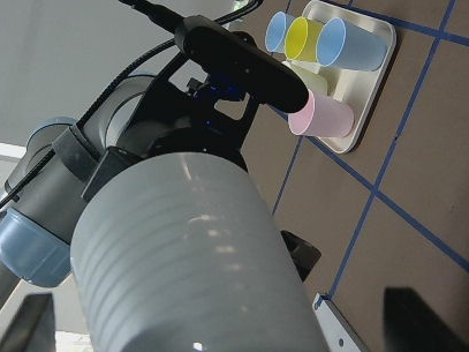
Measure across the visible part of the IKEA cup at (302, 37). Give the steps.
Physical size ≈ 7.0 cm
Edge pixels: (298, 59), (306, 19)
Size in the image = sqrt((306 - 298)^2 + (59 - 19)^2) = 41 px
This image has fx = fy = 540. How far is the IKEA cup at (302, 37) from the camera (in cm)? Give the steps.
Distance = focal length * physical size / size in the image = 540 * 7.0 / 41 = 92.2 cm
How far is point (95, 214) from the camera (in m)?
0.21
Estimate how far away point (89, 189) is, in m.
0.26
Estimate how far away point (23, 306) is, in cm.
14.2
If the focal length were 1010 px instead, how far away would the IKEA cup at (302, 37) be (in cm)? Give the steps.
Distance = focal length * physical size / size in the image = 1010 * 7.0 / 41 = 172.4 cm
